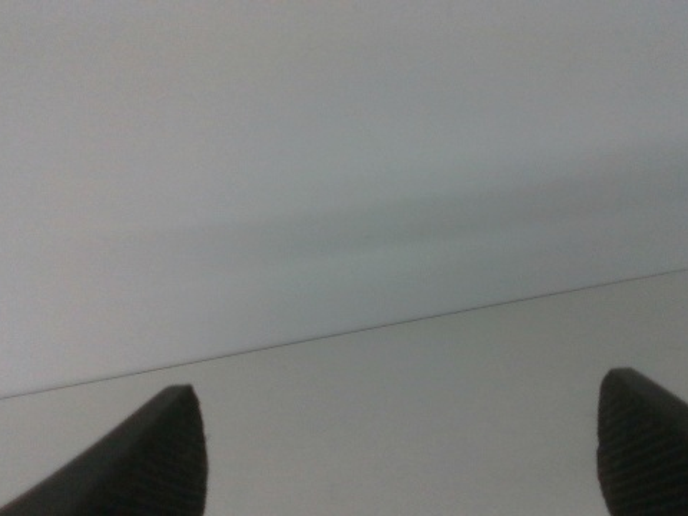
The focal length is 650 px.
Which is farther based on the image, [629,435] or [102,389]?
[102,389]

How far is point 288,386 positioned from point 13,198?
0.817 ft

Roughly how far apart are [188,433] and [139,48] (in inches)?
13.57

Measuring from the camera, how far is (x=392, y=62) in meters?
0.45

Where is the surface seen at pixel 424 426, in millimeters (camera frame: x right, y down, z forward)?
(66, 138, 526)

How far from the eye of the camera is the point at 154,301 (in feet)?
1.69

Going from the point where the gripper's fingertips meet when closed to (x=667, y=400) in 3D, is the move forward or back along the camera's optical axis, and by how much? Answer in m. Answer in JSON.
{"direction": "back", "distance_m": 0.020}

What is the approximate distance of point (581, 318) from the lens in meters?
0.63

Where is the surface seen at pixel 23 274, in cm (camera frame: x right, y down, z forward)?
(-22.2, 1.2, 47.2)

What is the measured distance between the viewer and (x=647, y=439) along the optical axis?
96mm

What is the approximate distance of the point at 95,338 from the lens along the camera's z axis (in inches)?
20.49

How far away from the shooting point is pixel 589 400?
0.55 metres

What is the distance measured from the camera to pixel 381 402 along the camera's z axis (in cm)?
54.5

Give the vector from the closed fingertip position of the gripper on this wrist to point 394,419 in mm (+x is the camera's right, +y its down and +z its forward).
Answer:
(29, 103, 413)

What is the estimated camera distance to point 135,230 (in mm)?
474

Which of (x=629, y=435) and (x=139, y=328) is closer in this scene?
(x=629, y=435)

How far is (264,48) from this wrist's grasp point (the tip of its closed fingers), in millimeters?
351

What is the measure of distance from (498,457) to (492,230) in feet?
0.62

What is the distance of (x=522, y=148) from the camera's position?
0.52 metres

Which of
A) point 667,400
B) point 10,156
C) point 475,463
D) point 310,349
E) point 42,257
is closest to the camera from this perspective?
point 667,400

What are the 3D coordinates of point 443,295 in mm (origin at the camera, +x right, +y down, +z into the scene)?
(91, 35, 590)

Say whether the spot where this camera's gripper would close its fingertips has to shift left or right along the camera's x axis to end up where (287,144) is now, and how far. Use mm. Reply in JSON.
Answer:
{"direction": "left", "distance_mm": 52}

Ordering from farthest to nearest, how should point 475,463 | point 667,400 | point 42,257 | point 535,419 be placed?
point 535,419
point 475,463
point 42,257
point 667,400

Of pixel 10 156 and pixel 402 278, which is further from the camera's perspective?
pixel 402 278

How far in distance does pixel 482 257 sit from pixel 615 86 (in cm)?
17.9

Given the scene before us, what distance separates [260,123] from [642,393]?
14.99 inches

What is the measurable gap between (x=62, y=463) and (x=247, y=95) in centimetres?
30.1
